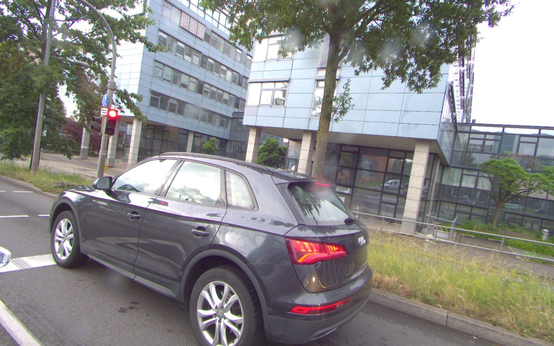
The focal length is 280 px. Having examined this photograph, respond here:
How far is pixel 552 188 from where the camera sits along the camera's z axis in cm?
1689

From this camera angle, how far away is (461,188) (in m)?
27.5

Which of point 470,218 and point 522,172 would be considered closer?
point 522,172

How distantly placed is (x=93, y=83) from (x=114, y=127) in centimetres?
979

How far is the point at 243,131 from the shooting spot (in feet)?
141

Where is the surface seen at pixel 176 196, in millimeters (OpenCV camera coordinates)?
(-1115, 163, 3116)

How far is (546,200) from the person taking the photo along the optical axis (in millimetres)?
24119

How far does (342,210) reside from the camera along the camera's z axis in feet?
9.77

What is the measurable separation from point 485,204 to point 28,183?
32.7 meters

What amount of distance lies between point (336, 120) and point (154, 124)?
125ft

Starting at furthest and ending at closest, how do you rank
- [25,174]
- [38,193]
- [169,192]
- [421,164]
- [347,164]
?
1. [347,164]
2. [421,164]
3. [25,174]
4. [38,193]
5. [169,192]

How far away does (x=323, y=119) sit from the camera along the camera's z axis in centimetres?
623

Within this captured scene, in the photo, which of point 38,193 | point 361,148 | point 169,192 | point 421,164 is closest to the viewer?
point 169,192

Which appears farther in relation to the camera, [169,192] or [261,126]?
[261,126]

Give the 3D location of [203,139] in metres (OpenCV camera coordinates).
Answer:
(-9.71, -5.22, 37.14)

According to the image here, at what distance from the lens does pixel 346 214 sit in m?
2.87

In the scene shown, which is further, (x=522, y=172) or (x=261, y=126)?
(x=261, y=126)

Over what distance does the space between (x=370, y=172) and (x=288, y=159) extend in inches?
318

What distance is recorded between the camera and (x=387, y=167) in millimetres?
22739

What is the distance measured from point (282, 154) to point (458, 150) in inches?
698

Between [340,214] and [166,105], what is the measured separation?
1696 inches

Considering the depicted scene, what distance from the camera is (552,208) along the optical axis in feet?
78.4

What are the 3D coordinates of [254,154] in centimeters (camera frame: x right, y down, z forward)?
(-190, -202, 2315)
